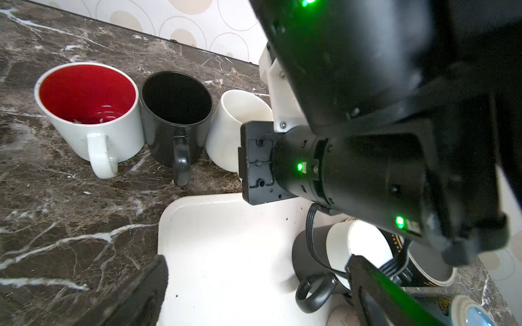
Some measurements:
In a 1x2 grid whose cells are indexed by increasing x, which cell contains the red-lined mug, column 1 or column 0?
column 0
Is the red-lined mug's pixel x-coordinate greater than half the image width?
no
